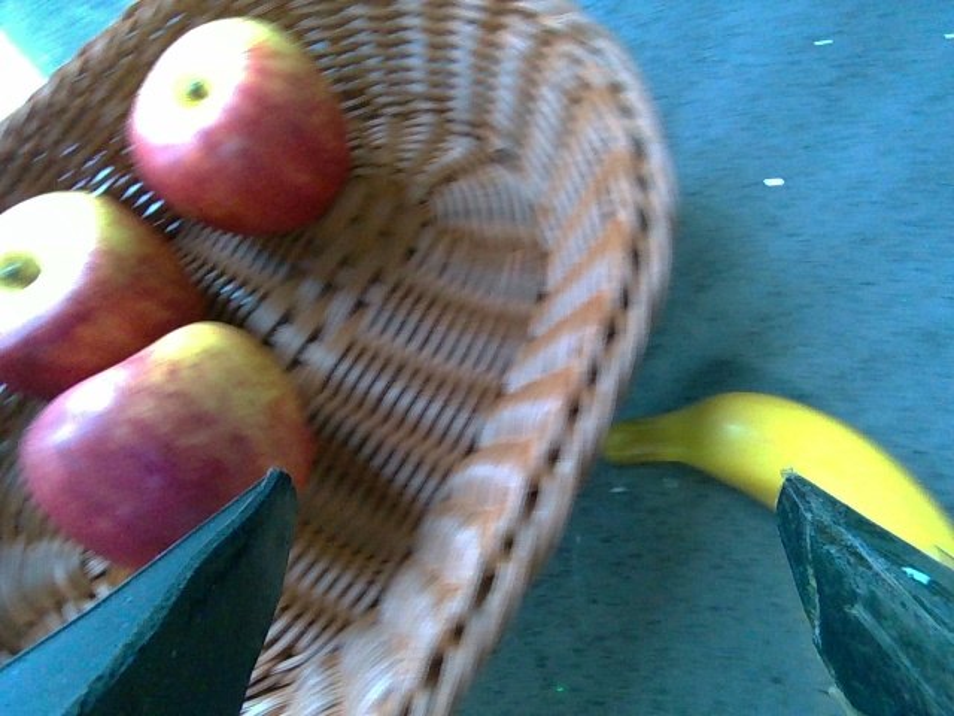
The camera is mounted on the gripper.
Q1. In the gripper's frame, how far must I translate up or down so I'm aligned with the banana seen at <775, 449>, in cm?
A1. Down: 5.4 cm

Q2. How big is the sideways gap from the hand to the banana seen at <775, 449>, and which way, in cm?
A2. Right: 9.2 cm

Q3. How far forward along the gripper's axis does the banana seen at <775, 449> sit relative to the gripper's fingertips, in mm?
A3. 80 mm

